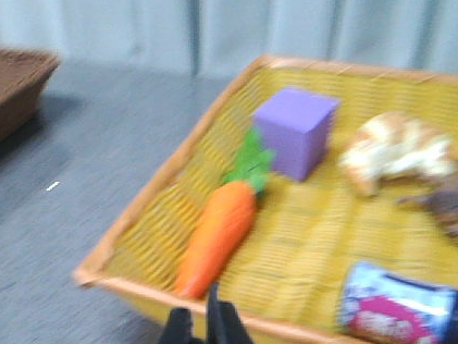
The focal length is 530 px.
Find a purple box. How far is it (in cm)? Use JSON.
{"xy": [295, 120], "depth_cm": 49.6}
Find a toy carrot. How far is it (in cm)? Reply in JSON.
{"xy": [226, 219], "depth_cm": 42.9}
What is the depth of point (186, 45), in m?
0.788
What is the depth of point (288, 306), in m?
0.388
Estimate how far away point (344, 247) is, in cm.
44.4
